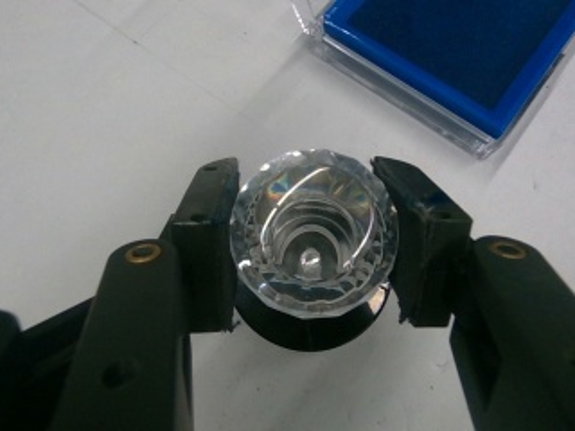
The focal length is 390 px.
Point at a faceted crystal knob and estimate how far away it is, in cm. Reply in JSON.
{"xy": [313, 223], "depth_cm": 9.5}
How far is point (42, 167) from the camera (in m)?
0.158
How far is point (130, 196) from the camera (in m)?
0.153
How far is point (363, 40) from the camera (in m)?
0.152
